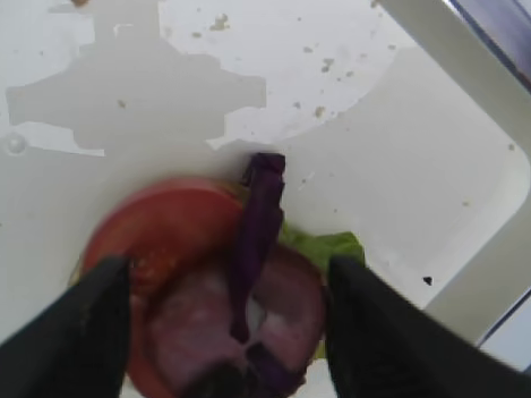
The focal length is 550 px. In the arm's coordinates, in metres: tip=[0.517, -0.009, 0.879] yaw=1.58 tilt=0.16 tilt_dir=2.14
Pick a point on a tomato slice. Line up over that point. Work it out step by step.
Tomato slice: at (157, 235)
Where the gripper would land: (203, 211)
Gap right in the image ≈ -0.014 m
Gap up in the image ≈ -0.008 m
Image right, in the arm's axes = (cos(yaw), sin(yaw)) = (cos(1.58), sin(1.58)) = (-0.009, 1.000)
Image up, in the arm's axes = (-sin(yaw), cos(yaw)) = (-1.000, -0.009)
Move = gap right · image right + gap up · image up = -0.014 · (-0.009, 1.000) + (-0.008) · (-1.000, -0.009) = (0.008, -0.014) m
Goal = tip + move = (0.517, -0.009) + (0.008, -0.014) = (0.525, -0.023) m
Length of the move = √(0.008² + (-0.014)²) = 0.016 m
Lined up before the move (within 0.02 m)? 0.016 < 0.02, so yes
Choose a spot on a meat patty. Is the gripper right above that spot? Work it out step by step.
Meat patty: at (203, 320)
Where the gripper would land: (203, 211)
Gap right in the image ≈ 0.000 m
Gap up in the image ≈ -0.035 m
Image right, in the arm's axes = (cos(yaw), sin(yaw)) = (cos(1.58), sin(1.58)) = (-0.009, 1.000)
Image up, in the arm's axes = (-sin(yaw), cos(yaw)) = (-1.000, -0.009)
Move = gap right · image right + gap up · image up = 0.000 · (-0.009, 1.000) + (-0.035) · (-1.000, -0.009) = (0.035, 0.000) m
Goal = tip + move = (0.517, -0.009) + (0.035, 0.000) = (0.552, -0.009) m
Length of the move = √(0.035² + 0.000²) = 0.035 m
Lined up (within 0.02 m)? 0.035 ≥ 0.02, so no
